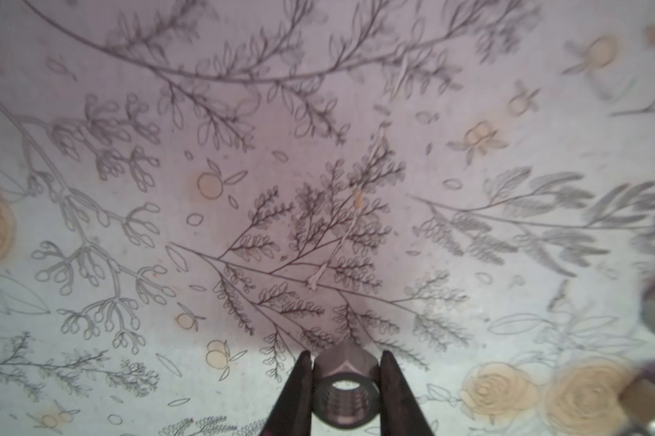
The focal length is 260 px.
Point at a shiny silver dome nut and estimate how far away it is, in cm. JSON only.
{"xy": [346, 393], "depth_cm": 9.1}
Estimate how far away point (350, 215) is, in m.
0.10
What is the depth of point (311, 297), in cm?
10.3
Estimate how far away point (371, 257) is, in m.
0.10
